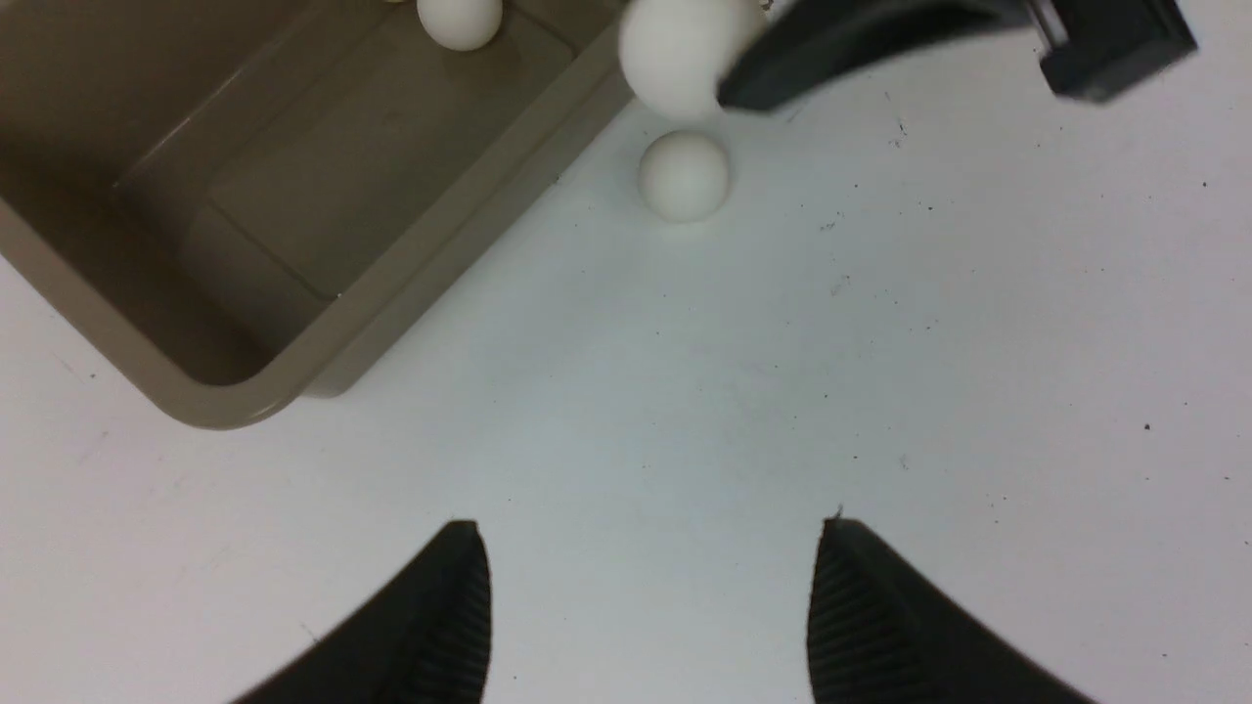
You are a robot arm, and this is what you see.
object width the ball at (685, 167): 4 cm
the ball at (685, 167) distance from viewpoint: 38 cm
